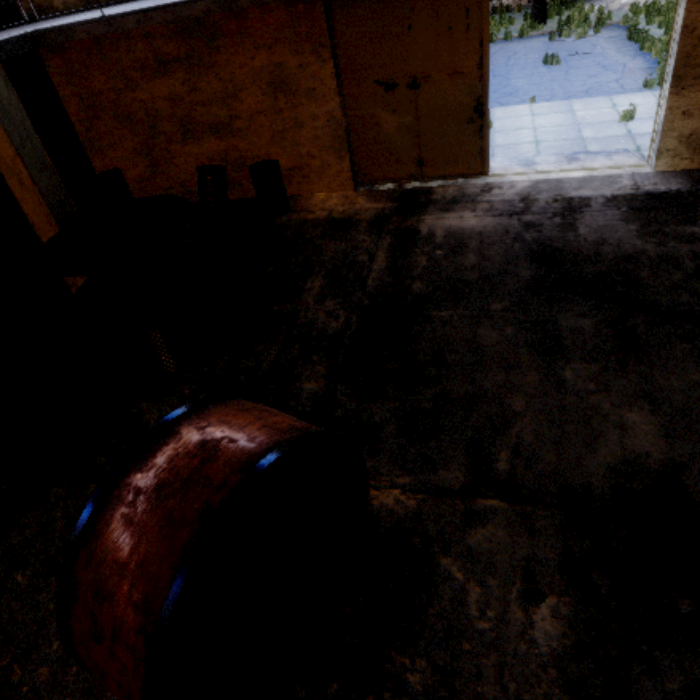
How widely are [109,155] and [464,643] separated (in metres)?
11.8

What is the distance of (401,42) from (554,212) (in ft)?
13.4

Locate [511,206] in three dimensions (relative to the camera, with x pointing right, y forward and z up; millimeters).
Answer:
(2864, 8987, 2599)

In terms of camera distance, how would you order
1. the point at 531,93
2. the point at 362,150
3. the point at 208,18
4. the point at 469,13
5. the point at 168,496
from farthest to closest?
the point at 531,93 → the point at 362,150 → the point at 208,18 → the point at 469,13 → the point at 168,496

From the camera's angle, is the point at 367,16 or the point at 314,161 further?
the point at 314,161

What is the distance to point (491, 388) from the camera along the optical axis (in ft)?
19.4

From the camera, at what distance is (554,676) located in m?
3.84

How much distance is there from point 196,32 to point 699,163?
9.39m

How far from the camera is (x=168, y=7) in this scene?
21.7ft

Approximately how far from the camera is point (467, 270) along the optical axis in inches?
304

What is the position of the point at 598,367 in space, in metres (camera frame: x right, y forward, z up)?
(2.81, 5.88, -0.17)

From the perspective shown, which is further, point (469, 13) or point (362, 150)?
point (362, 150)

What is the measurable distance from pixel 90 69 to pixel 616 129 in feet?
38.6

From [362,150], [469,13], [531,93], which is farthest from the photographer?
[531,93]

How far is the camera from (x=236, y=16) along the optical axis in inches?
344

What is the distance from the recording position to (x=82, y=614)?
3004 mm

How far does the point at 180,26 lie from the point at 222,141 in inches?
86.9

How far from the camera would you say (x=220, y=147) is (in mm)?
10556

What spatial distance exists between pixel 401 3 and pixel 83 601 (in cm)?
943

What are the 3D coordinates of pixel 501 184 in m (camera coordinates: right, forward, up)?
(2.92, 9.71, 3.25)

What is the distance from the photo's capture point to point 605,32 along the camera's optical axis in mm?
18694

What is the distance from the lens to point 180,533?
281cm

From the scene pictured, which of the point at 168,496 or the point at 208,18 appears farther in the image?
the point at 208,18
